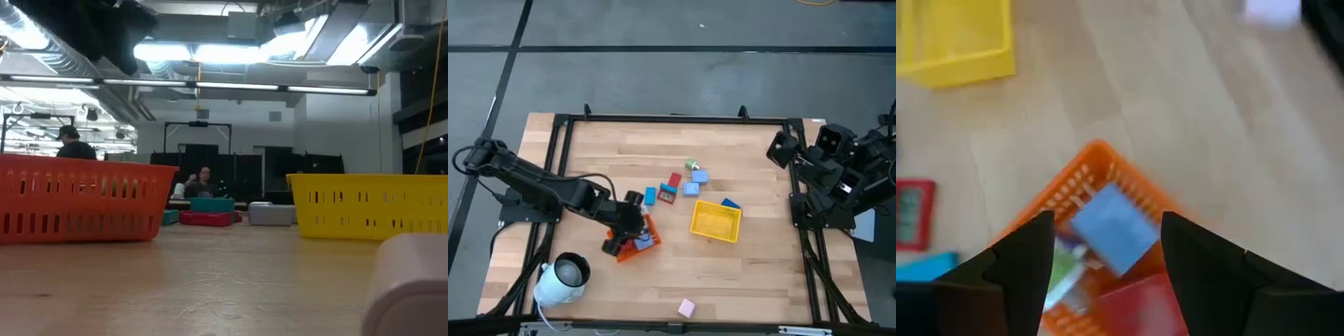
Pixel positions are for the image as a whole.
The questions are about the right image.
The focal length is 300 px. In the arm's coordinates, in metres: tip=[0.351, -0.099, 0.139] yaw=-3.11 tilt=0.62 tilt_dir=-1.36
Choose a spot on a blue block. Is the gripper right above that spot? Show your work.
Blue block: pixel (1113, 229)
Spot straight below the gripper: (1113, 238)
Error right in the picture ≈ -0.001 m
Error up in the picture ≈ 0.007 m
Picture right, in the arm's axes = (cos(yaw), sin(yaw)) = (cos(-3.11), sin(-3.11)) = (-1.000, -0.032)
Picture up, in the arm's axes = (-sin(yaw), cos(yaw)) = (0.032, -1.000)
Move = error right · picture right + error up · picture up = -0.001 · (-1.000, -0.032) + 0.007 · (0.032, -1.000) = (0.001, -0.007) m
Target = tip + move = (0.351, -0.099) + (0.001, -0.007) = (0.352, -0.106) m
Distance to move = √(0.001² + (-0.007)²) = 0.007 m
Lined up (within 0.02 m)? 0.007 < 0.02, so yes
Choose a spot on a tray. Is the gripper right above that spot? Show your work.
Tray: pixel (1096, 162)
Spot straight below the gripper: (1113, 238)
Error right in the picture ≈ -0.011 m
Error up in the picture ≈ 0.054 m
Picture right, in the arm's axes = (cos(yaw), sin(yaw)) = (cos(-3.11), sin(-3.11)) = (-1.000, -0.032)
Picture up, in the arm's axes = (-sin(yaw), cos(yaw)) = (0.032, -1.000)
Move = error right · picture right + error up · picture up = -0.011 · (-1.000, -0.032) + 0.054 · (0.032, -1.000) = (0.013, -0.054) m
Target = tip + move = (0.351, -0.099) + (0.013, -0.054) = (0.364, -0.153) m
Distance to move = √(0.013² + (-0.054)²) = 0.056 m
Lined up (within 0.02 m)? 0.056 ≥ 0.02, so no
